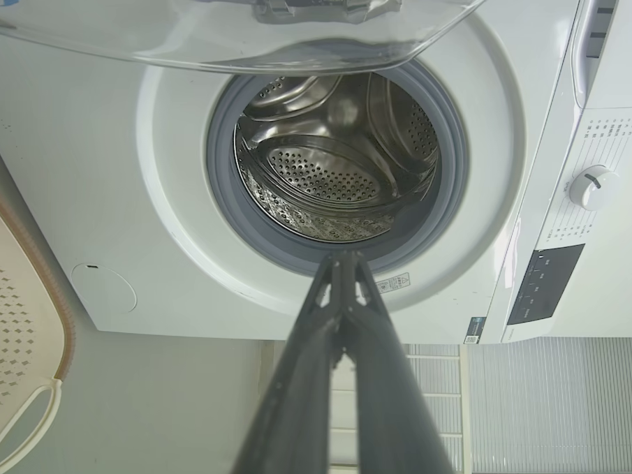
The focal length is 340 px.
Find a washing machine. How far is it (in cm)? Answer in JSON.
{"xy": [234, 138], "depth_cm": 46.5}
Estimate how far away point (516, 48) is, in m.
0.358
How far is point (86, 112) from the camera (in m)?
0.414
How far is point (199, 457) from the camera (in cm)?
112.5
